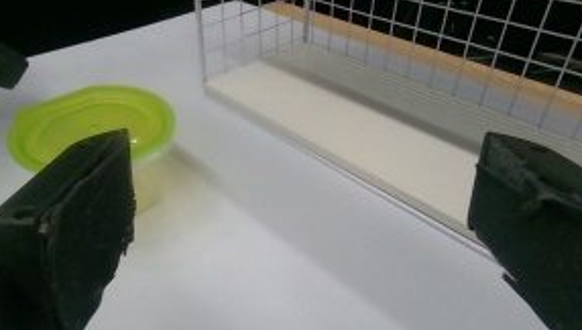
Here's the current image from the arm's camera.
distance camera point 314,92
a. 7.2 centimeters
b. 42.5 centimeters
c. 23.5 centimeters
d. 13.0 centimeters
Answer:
b
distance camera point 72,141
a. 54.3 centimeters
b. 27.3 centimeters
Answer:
b
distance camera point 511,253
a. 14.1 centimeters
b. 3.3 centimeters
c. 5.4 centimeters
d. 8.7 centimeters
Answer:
d
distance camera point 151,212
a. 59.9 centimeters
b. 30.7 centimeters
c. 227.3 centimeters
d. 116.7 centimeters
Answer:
b
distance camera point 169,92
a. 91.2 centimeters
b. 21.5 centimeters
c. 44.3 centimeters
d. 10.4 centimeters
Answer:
c
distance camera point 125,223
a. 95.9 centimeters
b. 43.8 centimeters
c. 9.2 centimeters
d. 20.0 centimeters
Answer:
c
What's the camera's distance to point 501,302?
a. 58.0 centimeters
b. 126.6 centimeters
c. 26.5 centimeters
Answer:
c
